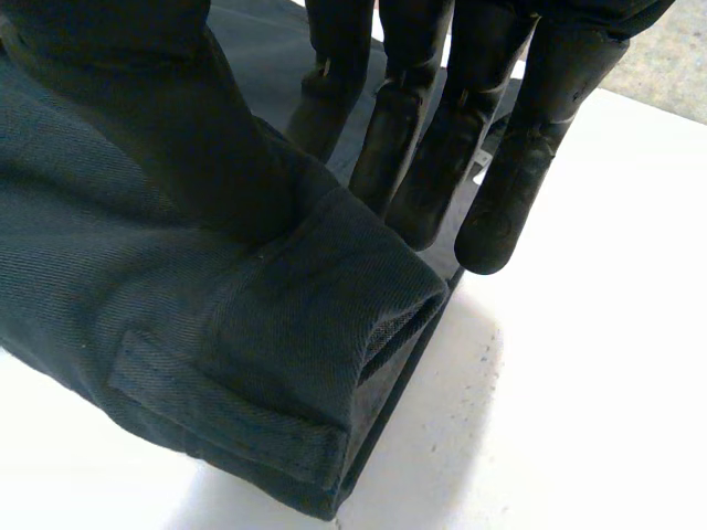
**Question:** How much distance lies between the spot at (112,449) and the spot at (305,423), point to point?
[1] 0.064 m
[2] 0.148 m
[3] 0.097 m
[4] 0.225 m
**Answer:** 1

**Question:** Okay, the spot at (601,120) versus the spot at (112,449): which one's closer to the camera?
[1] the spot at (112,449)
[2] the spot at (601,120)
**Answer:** 1

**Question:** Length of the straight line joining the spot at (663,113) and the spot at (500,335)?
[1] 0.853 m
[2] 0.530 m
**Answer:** 2

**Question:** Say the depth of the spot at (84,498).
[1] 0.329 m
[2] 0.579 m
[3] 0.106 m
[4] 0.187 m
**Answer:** 3

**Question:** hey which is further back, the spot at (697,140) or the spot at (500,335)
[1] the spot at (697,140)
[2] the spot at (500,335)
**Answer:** 1

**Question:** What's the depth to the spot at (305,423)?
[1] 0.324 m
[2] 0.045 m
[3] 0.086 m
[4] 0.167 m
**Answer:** 3

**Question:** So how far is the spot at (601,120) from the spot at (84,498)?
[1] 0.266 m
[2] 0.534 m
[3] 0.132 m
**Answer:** 2

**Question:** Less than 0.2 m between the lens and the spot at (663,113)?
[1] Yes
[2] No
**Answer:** 2

